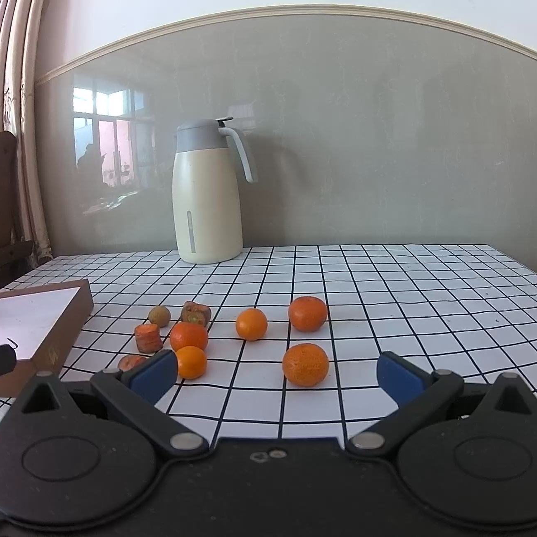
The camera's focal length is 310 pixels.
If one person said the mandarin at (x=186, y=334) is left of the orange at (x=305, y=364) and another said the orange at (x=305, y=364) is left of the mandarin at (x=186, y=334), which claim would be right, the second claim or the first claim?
the first claim
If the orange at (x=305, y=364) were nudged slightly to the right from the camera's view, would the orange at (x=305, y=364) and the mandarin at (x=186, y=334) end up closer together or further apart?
further apart
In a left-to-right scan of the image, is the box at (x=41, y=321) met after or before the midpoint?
before
